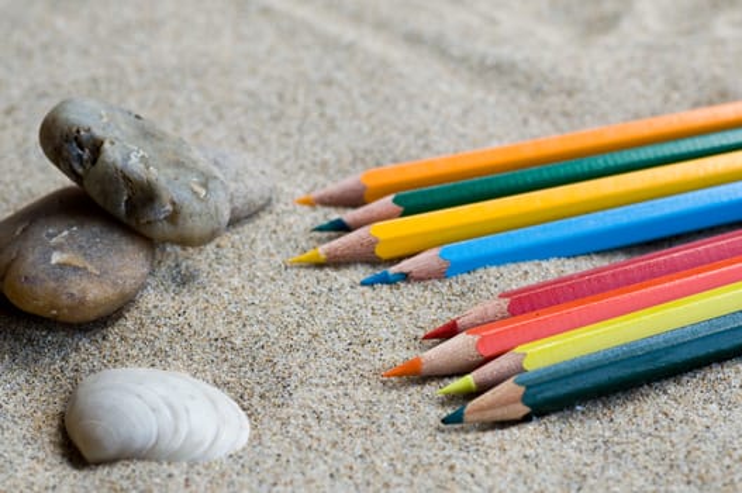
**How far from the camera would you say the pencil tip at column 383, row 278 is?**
Roughly 29.5cm.

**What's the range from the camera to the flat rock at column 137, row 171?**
Estimated at 28.7cm.

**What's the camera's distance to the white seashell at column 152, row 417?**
It's 25.9cm away.

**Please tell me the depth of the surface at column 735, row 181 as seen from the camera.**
I'd estimate 31.5cm.

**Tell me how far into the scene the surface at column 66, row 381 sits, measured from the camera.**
Maybe 27.8cm.

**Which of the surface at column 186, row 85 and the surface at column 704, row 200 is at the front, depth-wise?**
The surface at column 704, row 200 is nearer.

